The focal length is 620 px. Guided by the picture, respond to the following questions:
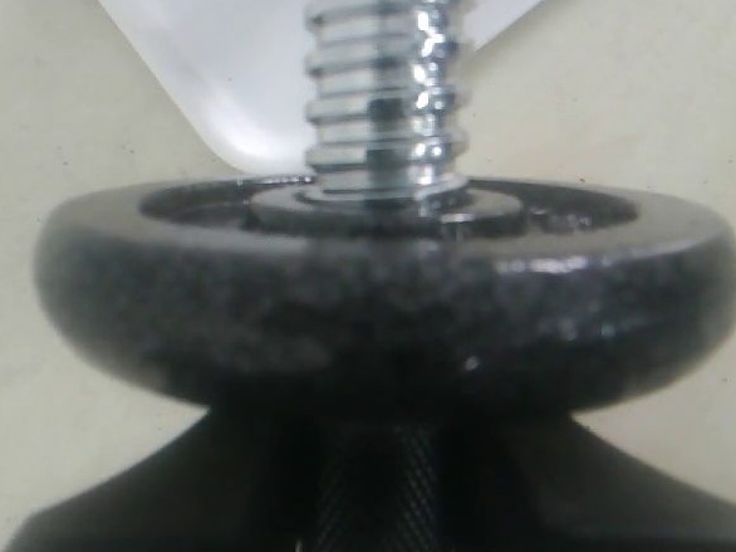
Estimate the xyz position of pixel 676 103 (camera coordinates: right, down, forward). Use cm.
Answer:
(10.4, -5.8, 20.7)

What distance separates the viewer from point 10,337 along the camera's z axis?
0.786 ft

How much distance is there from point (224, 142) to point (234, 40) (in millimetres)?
39

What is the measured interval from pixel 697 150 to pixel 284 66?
146mm

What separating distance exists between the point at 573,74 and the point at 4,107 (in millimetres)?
218

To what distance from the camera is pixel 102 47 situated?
0.25 meters

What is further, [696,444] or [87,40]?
[87,40]

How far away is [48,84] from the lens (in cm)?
24.4

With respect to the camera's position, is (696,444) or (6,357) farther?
(6,357)

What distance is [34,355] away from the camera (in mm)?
236

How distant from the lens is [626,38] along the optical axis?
0.702 feet

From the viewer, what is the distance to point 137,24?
237 mm

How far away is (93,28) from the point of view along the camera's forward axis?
25.0 centimetres

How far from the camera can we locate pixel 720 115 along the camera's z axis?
0.20m

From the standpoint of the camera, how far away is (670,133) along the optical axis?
20.5 centimetres

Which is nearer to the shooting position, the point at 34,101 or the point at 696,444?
the point at 696,444

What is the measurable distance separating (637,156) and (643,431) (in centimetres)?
8.8

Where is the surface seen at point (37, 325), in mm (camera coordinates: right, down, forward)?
(-125, 18, 237)

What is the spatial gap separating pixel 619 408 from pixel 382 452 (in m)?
0.14

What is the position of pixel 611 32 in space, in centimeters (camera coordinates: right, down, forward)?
(8.5, -8.6, 21.5)

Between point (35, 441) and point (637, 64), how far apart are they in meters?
0.25
